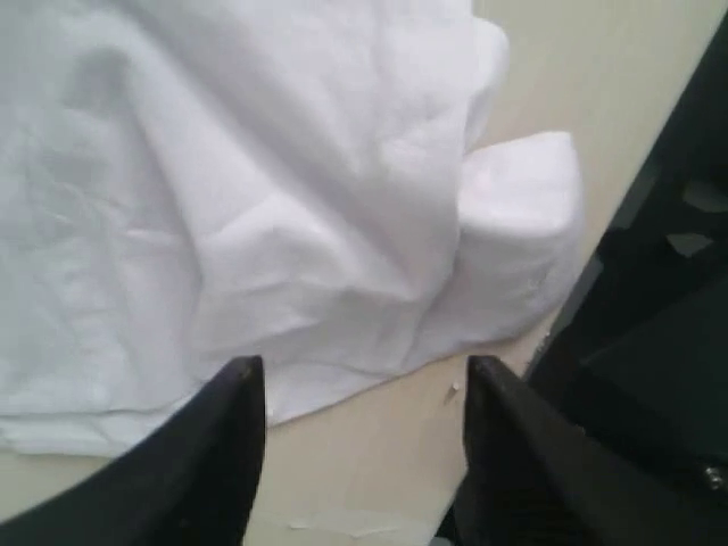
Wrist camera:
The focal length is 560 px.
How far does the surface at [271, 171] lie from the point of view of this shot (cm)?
20.7 centimetres

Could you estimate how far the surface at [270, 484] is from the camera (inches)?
11.2 inches

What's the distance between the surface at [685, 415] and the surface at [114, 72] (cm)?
26.3 centimetres

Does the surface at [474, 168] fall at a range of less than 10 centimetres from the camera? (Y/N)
N

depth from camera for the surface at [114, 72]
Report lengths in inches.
7.8 inches

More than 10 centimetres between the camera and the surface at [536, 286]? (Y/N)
Y

